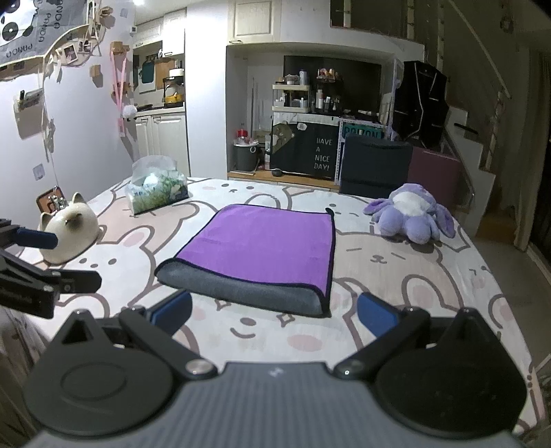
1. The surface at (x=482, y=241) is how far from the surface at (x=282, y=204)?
Roughly 2419 mm in a straight line.
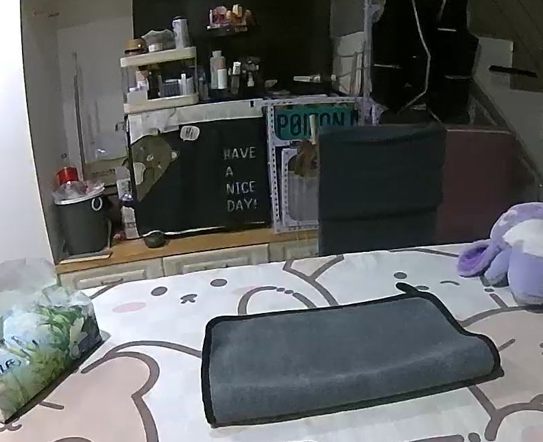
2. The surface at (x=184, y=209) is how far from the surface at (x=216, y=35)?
Roughly 794 mm in a straight line.
